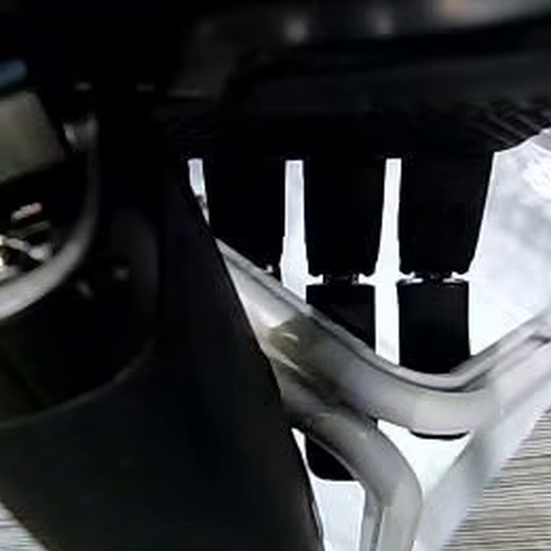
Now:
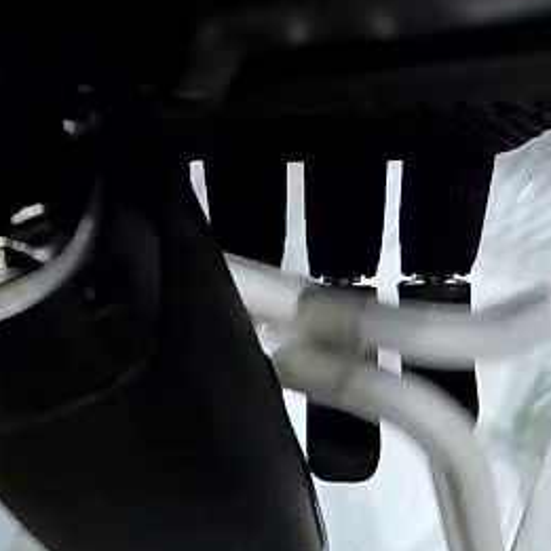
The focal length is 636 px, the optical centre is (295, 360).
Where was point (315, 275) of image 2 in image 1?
on the gripper
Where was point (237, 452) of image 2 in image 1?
on the gripper
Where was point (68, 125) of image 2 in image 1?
on the gripper
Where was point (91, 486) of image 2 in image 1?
on the gripper
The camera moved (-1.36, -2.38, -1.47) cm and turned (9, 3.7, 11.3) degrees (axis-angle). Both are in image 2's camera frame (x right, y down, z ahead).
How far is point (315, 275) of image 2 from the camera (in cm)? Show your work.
Same point in image 1: it moves with the camera, so can't triangulate
Estimated depth ≈ 10.9 cm
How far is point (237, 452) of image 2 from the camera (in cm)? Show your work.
Same point in image 1: it moves with the camera, so can't triangulate
Estimated depth ≈ 7.0 cm
